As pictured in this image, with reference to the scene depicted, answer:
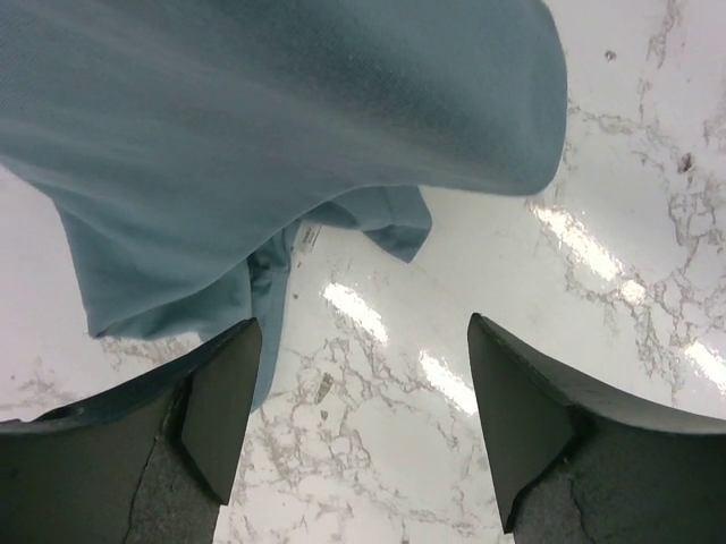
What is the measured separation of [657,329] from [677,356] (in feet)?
0.087

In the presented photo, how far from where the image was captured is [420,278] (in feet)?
0.989

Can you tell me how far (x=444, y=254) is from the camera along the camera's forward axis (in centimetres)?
29.7

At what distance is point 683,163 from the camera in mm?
280

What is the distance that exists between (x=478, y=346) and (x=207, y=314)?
0.148 metres

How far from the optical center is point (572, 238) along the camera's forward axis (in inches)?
11.50

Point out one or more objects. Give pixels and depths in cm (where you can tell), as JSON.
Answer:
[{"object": "t-shirt", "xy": [284, 125]}, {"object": "small white label", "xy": [307, 236], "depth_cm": 29.7}]

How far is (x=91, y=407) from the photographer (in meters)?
0.078

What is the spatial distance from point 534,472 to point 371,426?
0.247m

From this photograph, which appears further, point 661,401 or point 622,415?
point 661,401

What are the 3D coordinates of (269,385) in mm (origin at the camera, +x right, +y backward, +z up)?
(-72, -318, -80)

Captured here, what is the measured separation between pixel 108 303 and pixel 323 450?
0.635ft

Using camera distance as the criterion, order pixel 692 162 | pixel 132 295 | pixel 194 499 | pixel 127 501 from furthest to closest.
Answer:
pixel 692 162, pixel 132 295, pixel 194 499, pixel 127 501

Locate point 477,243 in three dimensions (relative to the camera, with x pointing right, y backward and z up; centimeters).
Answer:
(7.1, -29.5, 2.0)

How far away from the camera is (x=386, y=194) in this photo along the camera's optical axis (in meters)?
0.249

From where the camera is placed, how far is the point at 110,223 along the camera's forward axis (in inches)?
7.87

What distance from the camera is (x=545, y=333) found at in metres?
0.308

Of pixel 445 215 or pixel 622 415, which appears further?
pixel 445 215
